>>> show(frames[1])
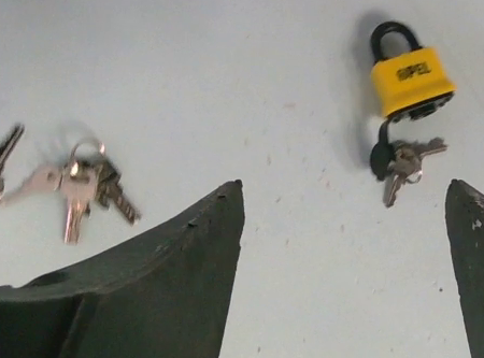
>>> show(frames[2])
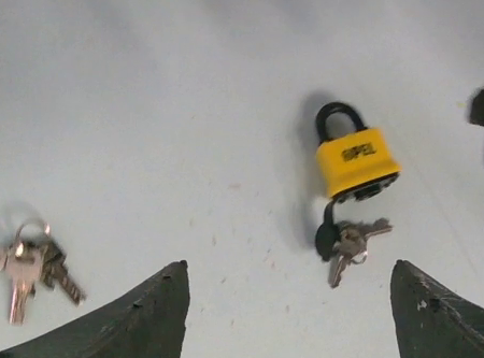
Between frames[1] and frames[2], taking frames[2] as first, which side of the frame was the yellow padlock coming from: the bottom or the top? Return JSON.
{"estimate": "the bottom"}
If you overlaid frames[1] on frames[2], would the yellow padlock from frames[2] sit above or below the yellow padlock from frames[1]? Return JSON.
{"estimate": "below"}
